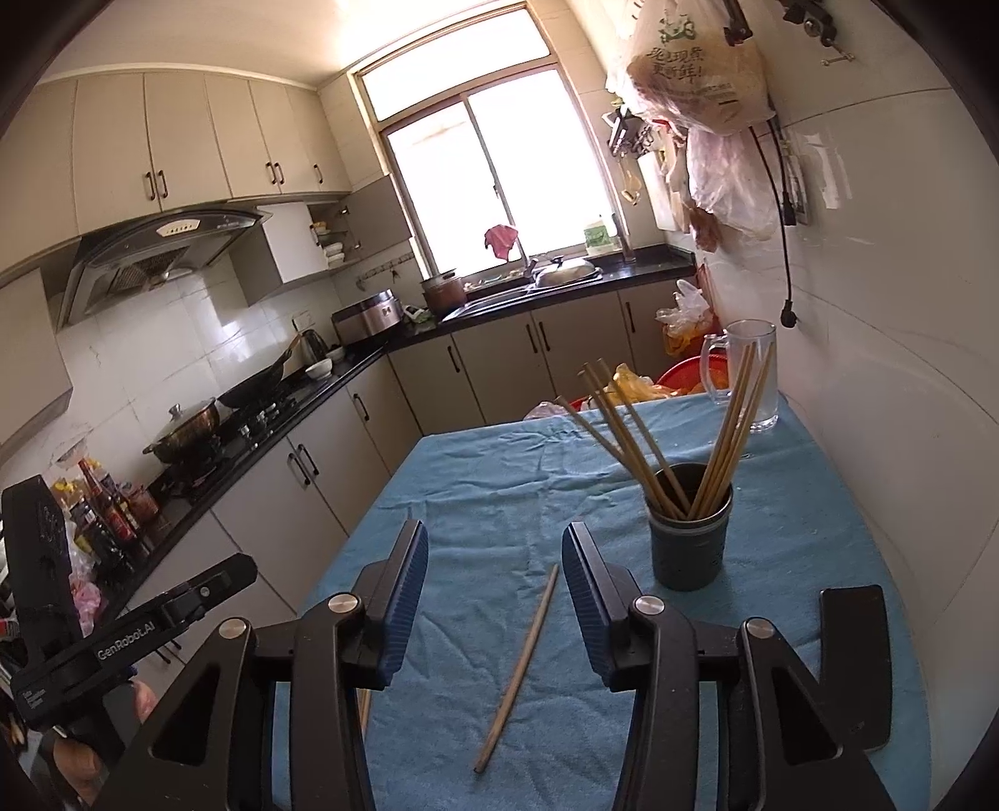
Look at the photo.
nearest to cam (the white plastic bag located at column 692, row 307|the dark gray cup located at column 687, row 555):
the dark gray cup
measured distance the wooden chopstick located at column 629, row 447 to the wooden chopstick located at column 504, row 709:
25.2 centimetres
